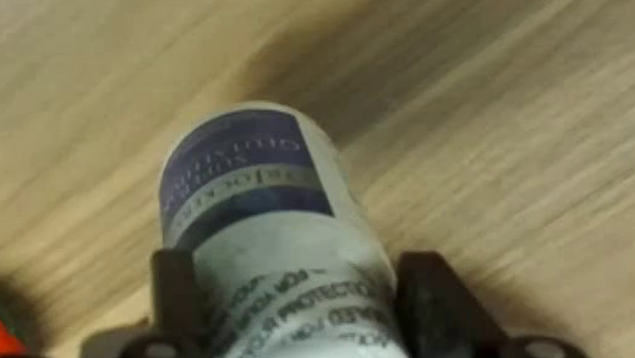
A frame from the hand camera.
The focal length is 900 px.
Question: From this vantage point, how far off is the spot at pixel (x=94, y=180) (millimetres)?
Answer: ~276 mm.

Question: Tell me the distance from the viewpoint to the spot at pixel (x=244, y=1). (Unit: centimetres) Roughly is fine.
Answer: ~25 cm.

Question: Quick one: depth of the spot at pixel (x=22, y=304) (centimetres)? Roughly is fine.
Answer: ~30 cm.

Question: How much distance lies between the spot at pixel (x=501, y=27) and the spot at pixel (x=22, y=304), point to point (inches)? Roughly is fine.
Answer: ~7 in.

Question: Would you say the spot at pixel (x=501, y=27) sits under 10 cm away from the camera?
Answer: No.

